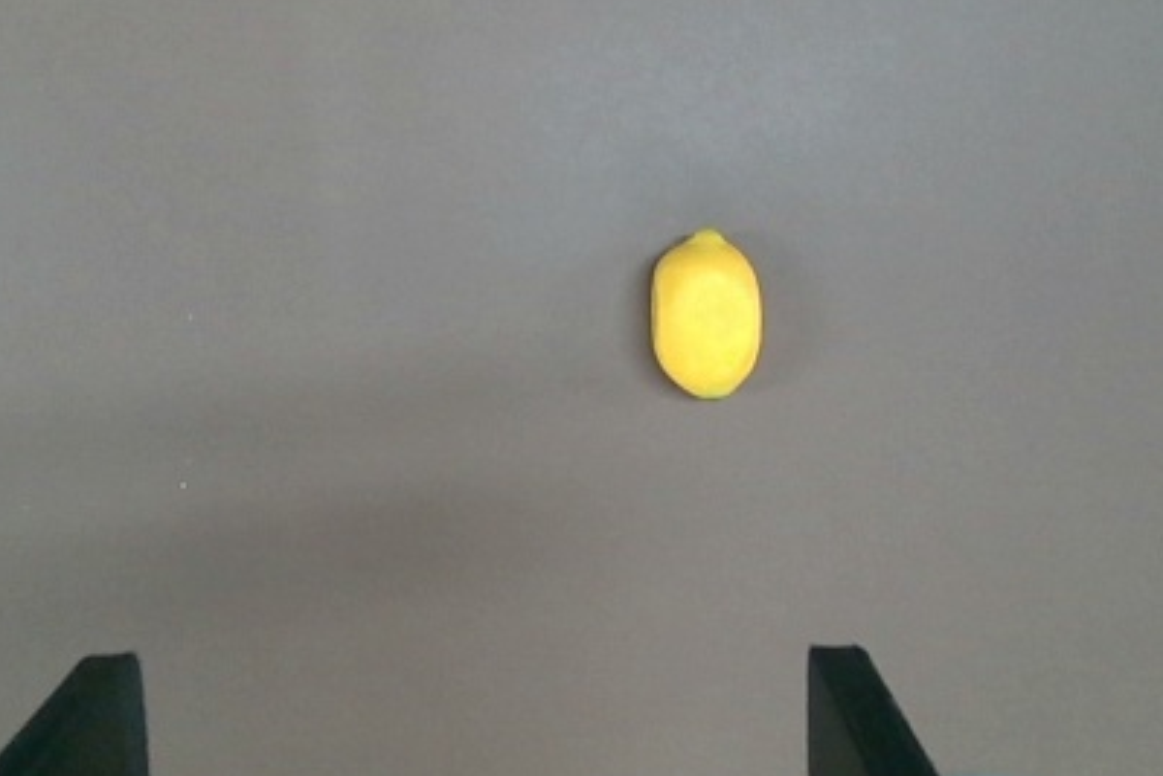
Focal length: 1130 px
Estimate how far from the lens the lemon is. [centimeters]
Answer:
59.5
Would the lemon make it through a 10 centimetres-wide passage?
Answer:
yes
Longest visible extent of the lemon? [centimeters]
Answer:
9.3
